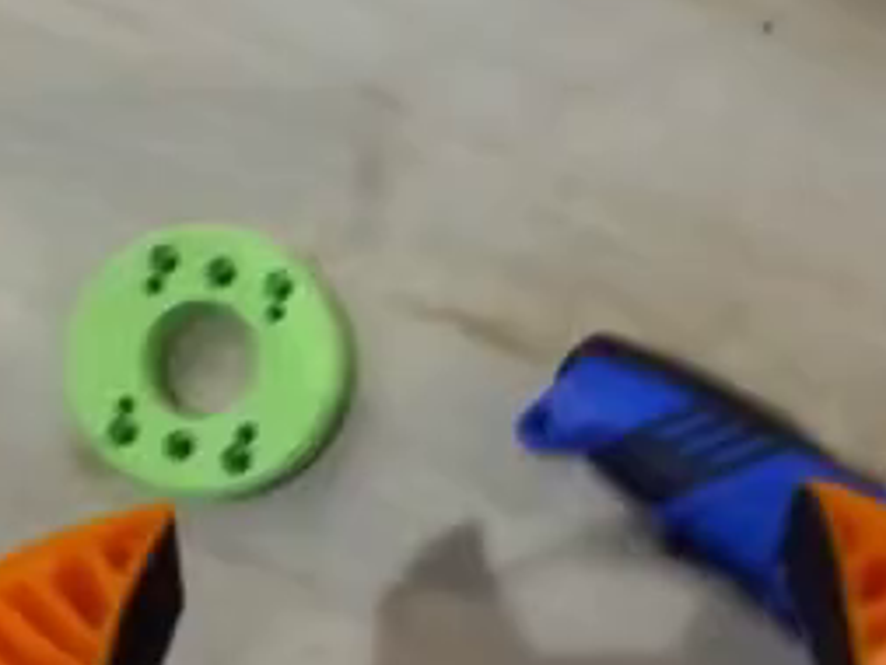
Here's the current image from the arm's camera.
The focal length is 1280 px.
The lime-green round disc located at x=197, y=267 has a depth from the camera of 41 centimetres.
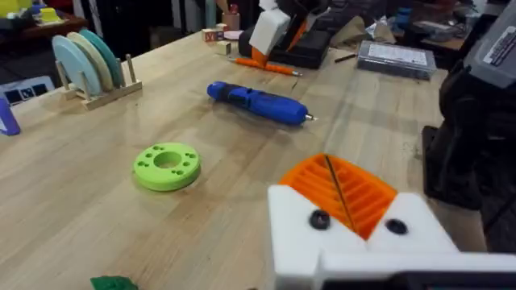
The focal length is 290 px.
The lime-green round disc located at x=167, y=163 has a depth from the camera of 43 centimetres.
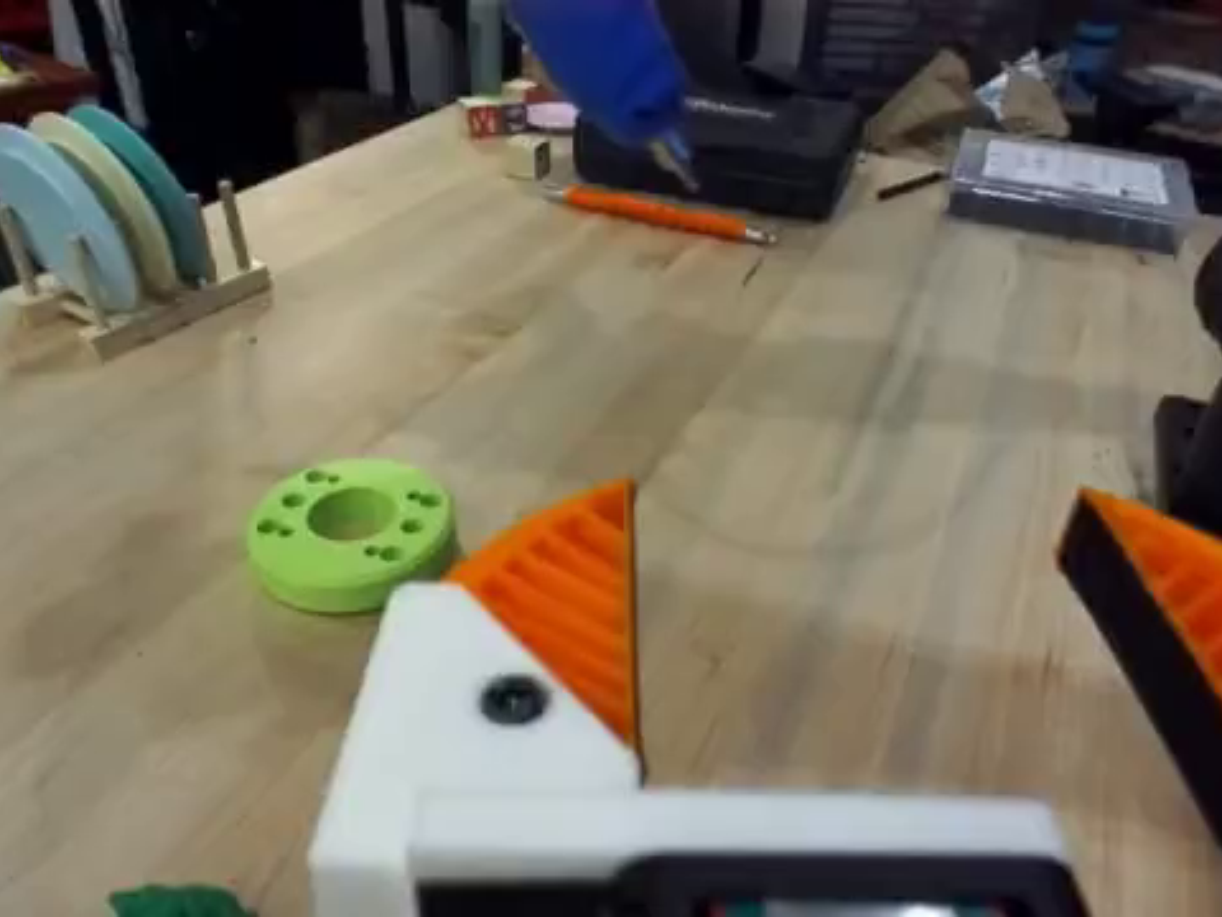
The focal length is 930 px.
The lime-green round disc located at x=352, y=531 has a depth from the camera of 42 centimetres.
